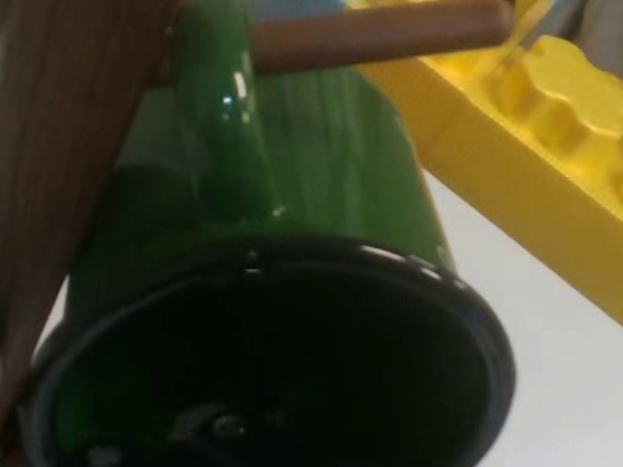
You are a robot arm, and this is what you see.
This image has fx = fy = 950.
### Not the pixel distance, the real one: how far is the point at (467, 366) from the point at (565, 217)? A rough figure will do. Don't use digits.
Seventy-four centimetres.

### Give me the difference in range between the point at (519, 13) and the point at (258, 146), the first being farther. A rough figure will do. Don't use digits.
Eighty-seven centimetres.

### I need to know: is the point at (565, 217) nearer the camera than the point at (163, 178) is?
Nope.

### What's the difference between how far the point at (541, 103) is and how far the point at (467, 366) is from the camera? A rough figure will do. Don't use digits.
Sixty-nine centimetres.

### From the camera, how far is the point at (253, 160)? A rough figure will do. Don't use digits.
Sixteen centimetres.

